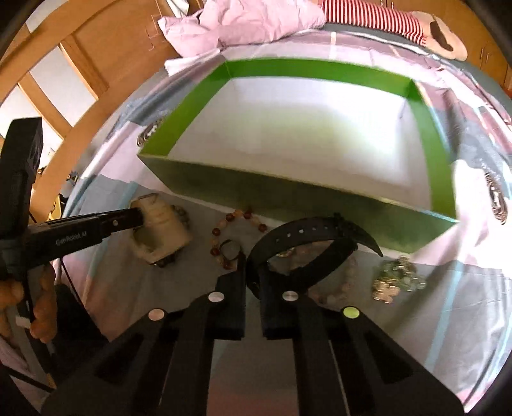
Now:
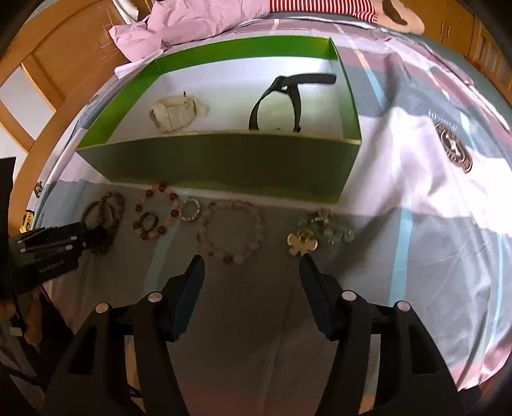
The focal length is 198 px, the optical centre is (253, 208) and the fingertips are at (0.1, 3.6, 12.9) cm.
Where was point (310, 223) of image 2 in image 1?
[392, 270]
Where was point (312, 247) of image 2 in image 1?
[395, 293]
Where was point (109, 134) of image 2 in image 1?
[175, 141]
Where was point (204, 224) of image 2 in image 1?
[298, 262]
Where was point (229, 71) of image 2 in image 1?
[302, 90]
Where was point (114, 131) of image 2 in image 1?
[181, 137]
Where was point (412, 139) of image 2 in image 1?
[470, 193]
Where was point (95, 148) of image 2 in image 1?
[167, 161]
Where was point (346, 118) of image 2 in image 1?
[440, 189]
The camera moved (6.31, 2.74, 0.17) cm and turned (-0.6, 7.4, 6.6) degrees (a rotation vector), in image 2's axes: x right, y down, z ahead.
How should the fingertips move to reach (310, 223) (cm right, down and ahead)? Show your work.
Same point in image 1: (392, 270)
Lens distortion: too large to triangulate
Estimated depth ~ 14.7 cm
Right of the camera ~ 4.4 cm
Down from the camera ~ 1.2 cm
From the fingertips = (right, down, depth) - fingertips = (4.4, 1.2, 14.7) - (0.1, 3.6, 12.9) = (4.3, -2.4, 1.8) cm
Between the fingers? no
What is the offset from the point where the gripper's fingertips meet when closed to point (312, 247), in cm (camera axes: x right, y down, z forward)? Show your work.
Same point in image 1: (395, 293)
Lens distortion: too large to triangulate
Estimated depth ~ 13.0 cm
Right of the camera ~ 4.1 cm
Down from the camera ~ 2.7 cm
From the fingertips = (right, down, depth) - fingertips = (4.1, 2.7, 13.0) - (0.1, 3.6, 12.9) = (4.0, -0.9, 0.1) cm
Between the fingers? maybe
